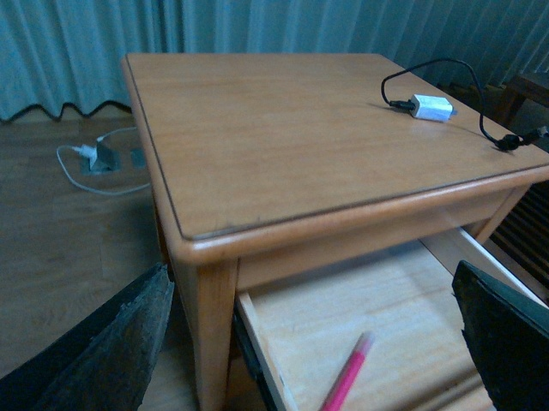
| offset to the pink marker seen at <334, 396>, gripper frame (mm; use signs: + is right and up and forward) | 57, -289, 141 |
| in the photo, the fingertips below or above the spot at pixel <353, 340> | above |
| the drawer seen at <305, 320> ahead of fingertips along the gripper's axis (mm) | 236 |
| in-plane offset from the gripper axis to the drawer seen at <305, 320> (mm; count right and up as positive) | 33, -277 |
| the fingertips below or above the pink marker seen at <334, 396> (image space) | above |
